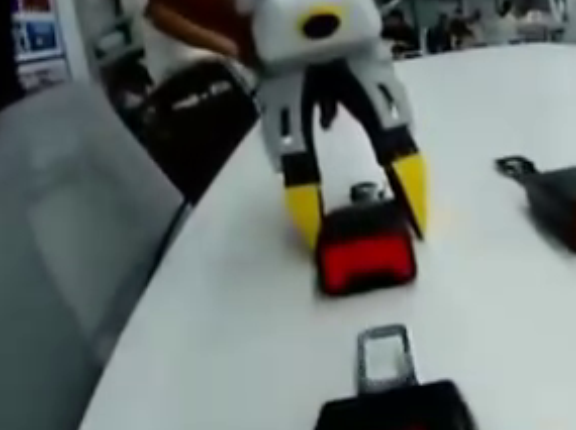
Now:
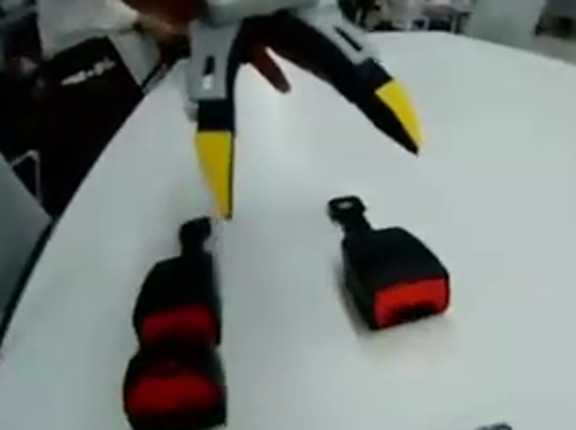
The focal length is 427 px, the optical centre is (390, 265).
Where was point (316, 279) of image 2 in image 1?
[505, 217]
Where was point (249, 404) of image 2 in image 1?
[467, 322]
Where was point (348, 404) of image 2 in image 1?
[573, 315]
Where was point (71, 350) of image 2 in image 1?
[228, 298]
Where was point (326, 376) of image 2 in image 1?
[541, 293]
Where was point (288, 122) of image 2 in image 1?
[424, 114]
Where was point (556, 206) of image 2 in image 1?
out of view
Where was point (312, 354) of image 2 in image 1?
[520, 276]
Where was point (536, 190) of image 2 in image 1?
out of view
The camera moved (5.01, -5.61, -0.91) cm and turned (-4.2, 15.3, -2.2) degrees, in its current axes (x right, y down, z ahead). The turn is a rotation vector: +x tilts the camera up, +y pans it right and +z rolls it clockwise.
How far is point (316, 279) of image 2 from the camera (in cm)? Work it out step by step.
Same point in image 1: (505, 217)
Lens distortion: small
Corrected for the turn = (505, 217) rotated by (4.2, -15.3, 2.2) degrees = (391, 189)
Shift in y = 189 − 279 = -90 px
Pixels from centre = 189 − 265 = -76 px
Depth = (focal length × move down − pixels from centre × move ahead) ÷ shift = (427 × (-5.61) − (-76) × (-0.91)) ÷ (-90) = (-2395.47 − 69.16) ÷ (-90) = -2464.63 ÷ (-90) = 27.4 cm
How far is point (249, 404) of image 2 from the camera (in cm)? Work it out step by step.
Same point in image 1: (467, 322)
Lens distortion: too large to triangulate
Estimated depth ≈ 19.3 cm
